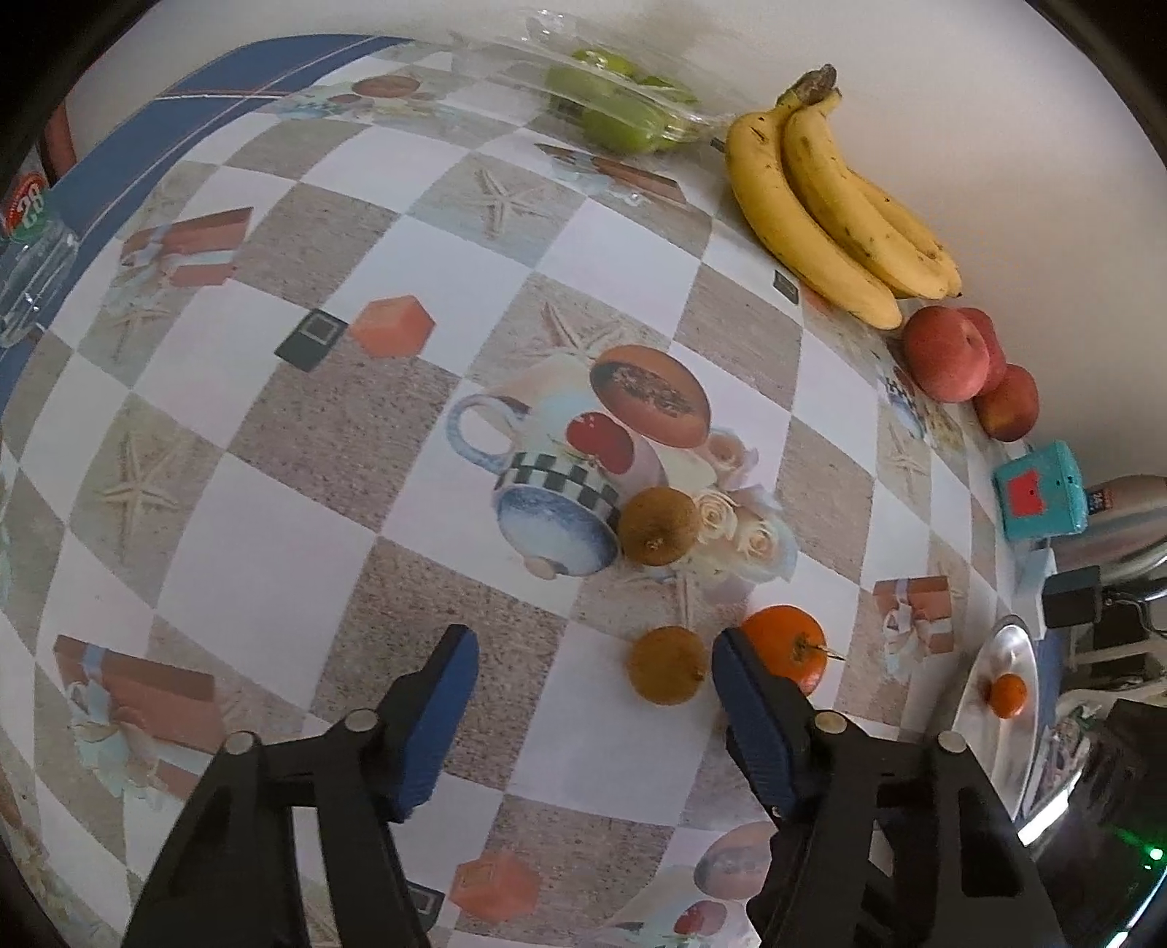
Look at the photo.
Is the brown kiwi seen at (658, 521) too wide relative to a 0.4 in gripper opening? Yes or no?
Yes.
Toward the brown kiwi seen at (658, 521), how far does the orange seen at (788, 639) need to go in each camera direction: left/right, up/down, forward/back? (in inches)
1.7 in to the left; 1.5 in up; 0.1 in forward.
